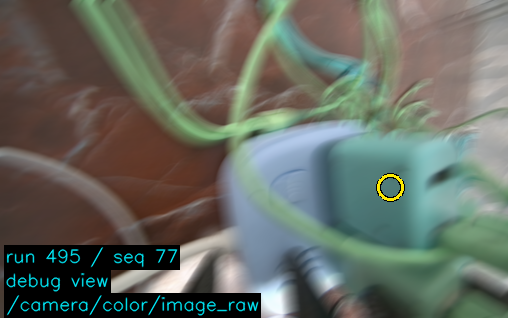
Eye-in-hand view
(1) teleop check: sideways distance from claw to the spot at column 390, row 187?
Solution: 4.9cm to the right.
